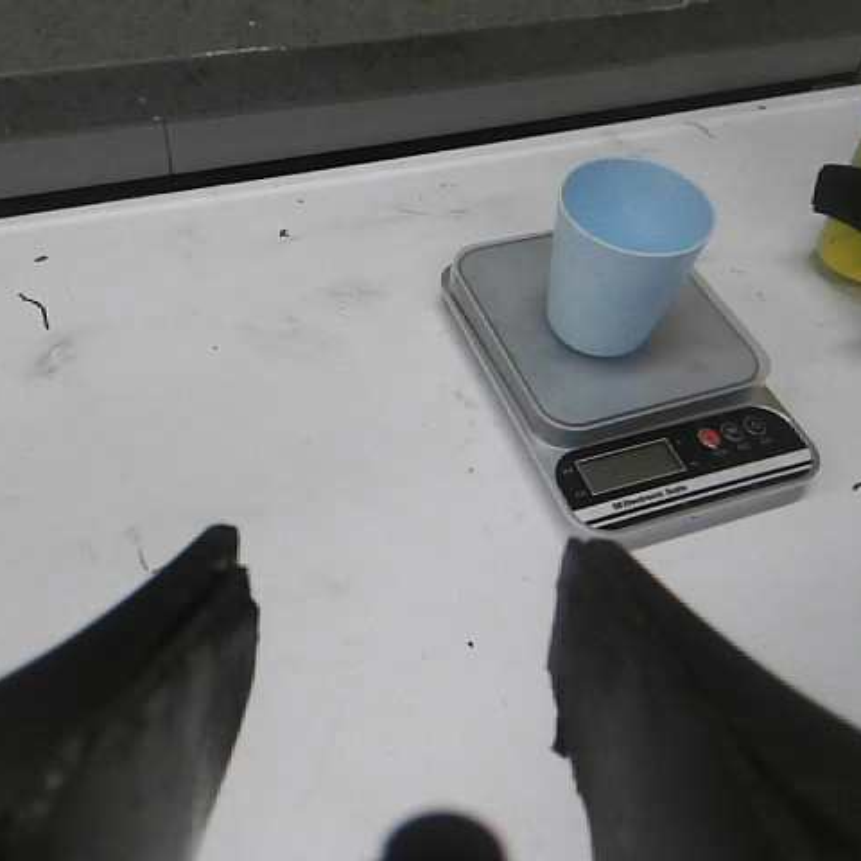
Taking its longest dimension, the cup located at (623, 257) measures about 102 millimetres.
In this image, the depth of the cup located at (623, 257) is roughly 403 millimetres.
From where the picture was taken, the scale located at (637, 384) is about 462 millimetres away.
